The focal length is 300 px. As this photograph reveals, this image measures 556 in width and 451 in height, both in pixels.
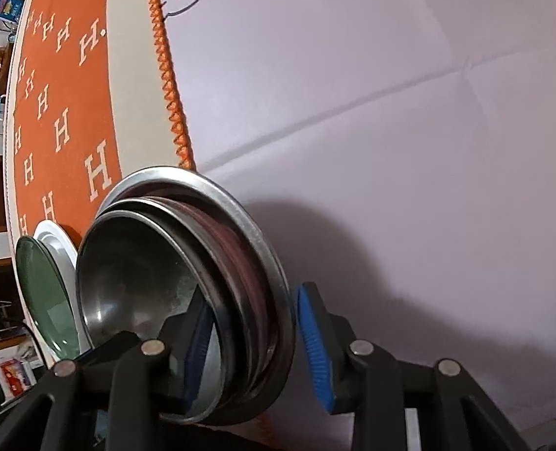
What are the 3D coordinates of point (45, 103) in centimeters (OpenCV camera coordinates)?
(-33.5, -17.6, 31.1)

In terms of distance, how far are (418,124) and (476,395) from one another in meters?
0.12

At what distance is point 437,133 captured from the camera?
0.13 m

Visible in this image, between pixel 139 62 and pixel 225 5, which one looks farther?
pixel 139 62

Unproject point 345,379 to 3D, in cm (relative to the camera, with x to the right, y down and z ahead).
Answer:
(1.9, 4.1, 7.2)

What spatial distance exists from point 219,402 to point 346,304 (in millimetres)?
84

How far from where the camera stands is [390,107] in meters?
0.14

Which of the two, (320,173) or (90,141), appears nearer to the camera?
(320,173)

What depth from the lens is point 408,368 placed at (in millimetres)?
76

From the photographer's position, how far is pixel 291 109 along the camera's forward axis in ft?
0.53

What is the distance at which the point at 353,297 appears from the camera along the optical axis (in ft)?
0.51

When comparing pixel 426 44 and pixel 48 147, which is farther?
pixel 48 147

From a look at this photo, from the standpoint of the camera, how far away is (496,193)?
118 mm

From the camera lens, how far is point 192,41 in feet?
0.61

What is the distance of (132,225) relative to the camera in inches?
5.45

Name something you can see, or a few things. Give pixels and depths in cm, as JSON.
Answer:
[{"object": "pale sheet", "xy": [426, 120], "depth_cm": 13.0}]

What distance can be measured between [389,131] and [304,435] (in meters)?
0.20

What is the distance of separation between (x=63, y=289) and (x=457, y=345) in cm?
32.7
